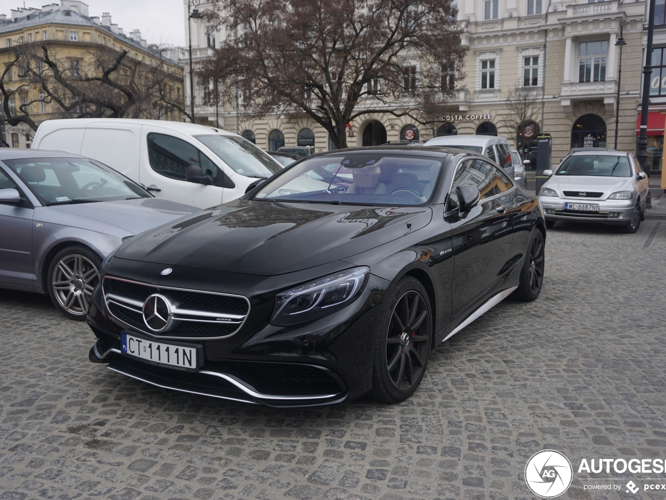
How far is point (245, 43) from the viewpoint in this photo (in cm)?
2366

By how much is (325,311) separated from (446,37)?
22.8 meters

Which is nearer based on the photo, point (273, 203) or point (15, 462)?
point (15, 462)

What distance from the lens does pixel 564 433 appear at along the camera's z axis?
3295 millimetres

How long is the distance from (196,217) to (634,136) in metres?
40.7

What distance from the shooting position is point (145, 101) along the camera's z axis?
1305 inches

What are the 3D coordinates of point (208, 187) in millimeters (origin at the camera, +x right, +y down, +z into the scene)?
(-1645, -824, 8086)

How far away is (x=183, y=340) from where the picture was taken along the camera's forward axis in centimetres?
321

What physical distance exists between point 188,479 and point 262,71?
21633 mm

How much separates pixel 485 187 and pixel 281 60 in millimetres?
19011

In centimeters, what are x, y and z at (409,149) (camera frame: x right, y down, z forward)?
(62, -82, 501)

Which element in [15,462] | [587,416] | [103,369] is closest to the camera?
[15,462]

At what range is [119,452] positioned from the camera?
3090mm

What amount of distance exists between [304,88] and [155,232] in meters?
20.0

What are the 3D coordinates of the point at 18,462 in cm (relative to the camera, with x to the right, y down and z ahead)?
(-153, 103, 297)

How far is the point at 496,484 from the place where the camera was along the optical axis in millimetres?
2810

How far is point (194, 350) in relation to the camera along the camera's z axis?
3.17m

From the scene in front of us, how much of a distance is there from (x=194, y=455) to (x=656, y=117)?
41292 mm

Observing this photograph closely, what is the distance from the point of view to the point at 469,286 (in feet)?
14.9

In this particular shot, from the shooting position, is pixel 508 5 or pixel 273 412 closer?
pixel 273 412

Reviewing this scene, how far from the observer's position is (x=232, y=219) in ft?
13.4

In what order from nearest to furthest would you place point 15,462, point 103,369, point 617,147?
point 15,462 < point 103,369 < point 617,147

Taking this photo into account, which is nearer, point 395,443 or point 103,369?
point 395,443
